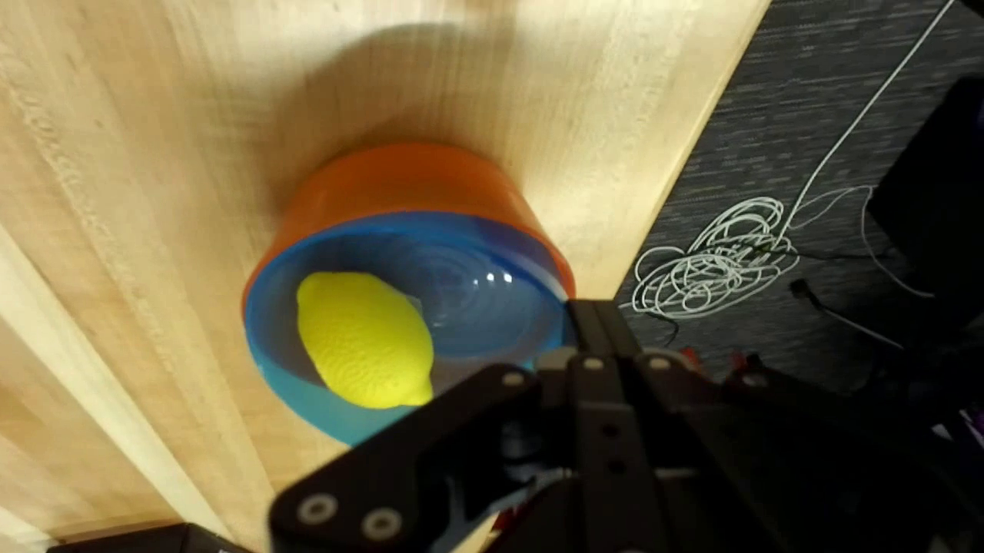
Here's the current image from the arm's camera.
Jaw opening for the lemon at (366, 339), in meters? 0.04m
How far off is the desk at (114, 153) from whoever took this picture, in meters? 0.19m
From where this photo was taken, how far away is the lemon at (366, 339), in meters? 0.18m
